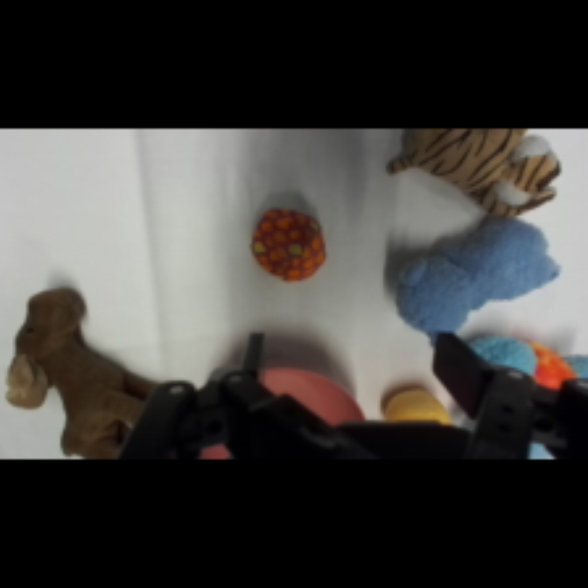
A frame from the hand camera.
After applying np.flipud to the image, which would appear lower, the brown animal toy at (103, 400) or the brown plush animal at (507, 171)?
the brown plush animal
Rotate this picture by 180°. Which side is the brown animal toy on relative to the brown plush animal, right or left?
right
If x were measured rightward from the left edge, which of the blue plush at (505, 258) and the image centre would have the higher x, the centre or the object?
the object
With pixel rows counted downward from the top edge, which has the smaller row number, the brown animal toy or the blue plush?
the blue plush
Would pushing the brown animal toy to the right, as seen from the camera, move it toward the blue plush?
yes
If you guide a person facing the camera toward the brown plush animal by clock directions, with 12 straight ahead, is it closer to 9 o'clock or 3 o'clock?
9 o'clock
